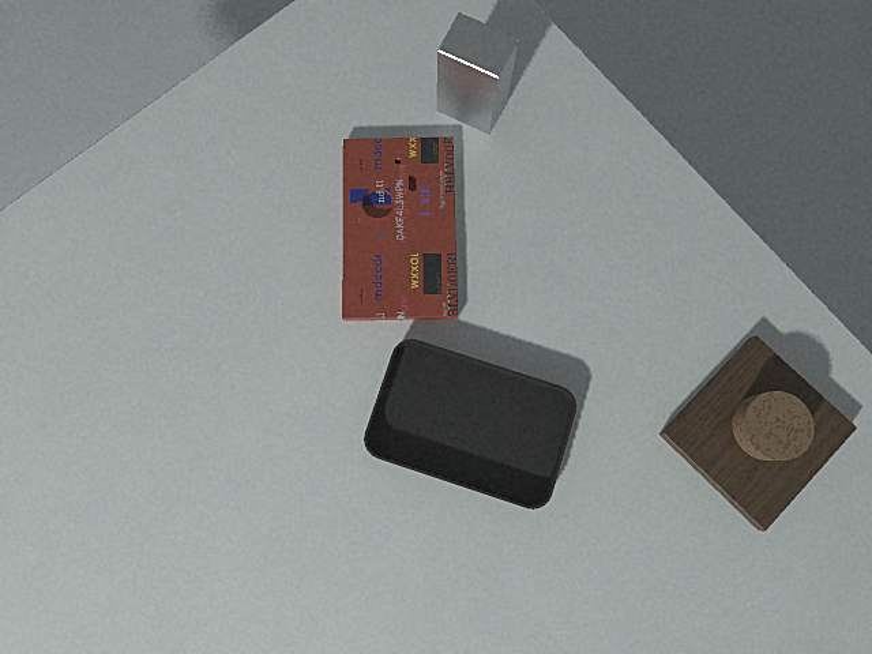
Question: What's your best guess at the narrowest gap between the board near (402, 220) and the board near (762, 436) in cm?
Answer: 14.5

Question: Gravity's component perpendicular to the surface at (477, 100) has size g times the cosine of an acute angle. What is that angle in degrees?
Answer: 90

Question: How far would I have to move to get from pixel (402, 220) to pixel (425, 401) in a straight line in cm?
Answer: 11.8

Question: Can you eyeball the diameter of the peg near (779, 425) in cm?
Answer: 4.0

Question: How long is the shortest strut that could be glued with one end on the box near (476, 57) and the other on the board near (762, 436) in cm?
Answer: 21.5

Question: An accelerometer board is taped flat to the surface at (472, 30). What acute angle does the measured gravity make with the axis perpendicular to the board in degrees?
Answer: 0

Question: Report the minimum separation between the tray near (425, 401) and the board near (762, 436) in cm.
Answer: 5.5

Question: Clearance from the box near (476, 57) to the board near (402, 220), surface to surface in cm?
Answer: 1.5

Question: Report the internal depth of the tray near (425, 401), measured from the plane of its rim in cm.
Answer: 1.2

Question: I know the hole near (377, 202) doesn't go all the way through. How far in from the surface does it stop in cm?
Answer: 0.5

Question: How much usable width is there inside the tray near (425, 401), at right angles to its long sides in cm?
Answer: 7.3

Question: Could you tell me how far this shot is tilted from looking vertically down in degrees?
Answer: 11

